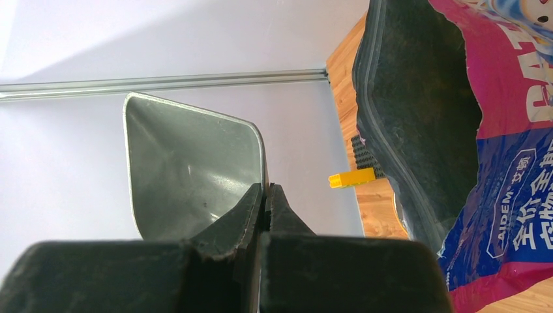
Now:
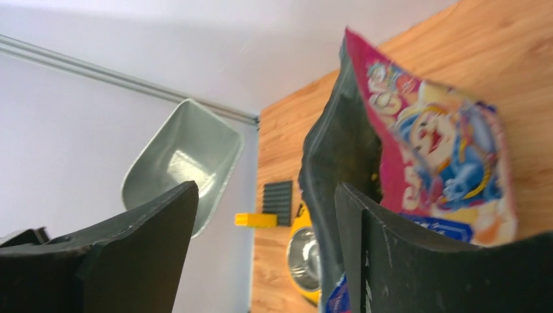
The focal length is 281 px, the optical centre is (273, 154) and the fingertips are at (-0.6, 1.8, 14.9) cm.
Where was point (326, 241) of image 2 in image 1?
[415, 195]
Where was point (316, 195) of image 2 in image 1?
[388, 138]
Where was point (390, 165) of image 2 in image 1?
[485, 62]
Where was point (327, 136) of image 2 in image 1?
[386, 57]
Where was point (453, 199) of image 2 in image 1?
out of view
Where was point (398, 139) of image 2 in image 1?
[499, 19]
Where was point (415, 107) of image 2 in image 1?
out of view
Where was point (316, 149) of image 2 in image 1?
[374, 79]
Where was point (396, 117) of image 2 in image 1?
out of view
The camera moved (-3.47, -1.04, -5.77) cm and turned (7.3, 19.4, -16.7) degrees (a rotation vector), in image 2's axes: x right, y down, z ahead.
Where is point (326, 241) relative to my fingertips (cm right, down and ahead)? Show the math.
In image 1: (415, 195)
Lens distortion: small
Corrected for the turn = (415, 195) rotated by (-7.3, -19.4, 16.7) degrees = (292, 250)
Disparity in x = 292 − 326 = -34 px
Pixels from centre = 292 − 273 = 19 px
Depth = (focal length × move right − pixels from centre × move ahead) / disparity = (281 × (-3.47) − 19 × (-5.77)) / (-34) = (-975.07 − (-109.63)) / (-34) = -865.44 / (-34) = 25.5 cm
Right of the camera = (x − centre x) × depth / focal length = (326 − 273) × 25.5 / 281 = 4.8 cm
Down from the camera = (y − centre y) × depth / focal length = (241 − 154) × 25.5 / 281 = 7.9 cm
Offset = (right, down, depth) − fingertips = (4.8, 7.9, 25.5) − (-0.6, 1.8, 14.9) = (5.4, 6.1, 10.6) cm
If I closed now, would that point be between the fingertips? no
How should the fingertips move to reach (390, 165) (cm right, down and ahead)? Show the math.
In image 1: (485, 62)
Lens distortion: too large to triangulate
Depth ≈ 23.2 cm
Right of the camera = (x − centre x) × depth / focal length = (390 − 273) × 23.2 / 281 = 9.7 cm
Down from the camera = (y − centre y) × depth / focal length = (165 − 154) × 23.2 / 281 = 0.9 cm
Offset = (right, down, depth) − fingertips = (9.7, 0.9, 23.2) − (-0.6, 1.8, 14.9) = (10.3, -0.9, 8.3) cm
If I closed now, would that point be between the fingertips? no
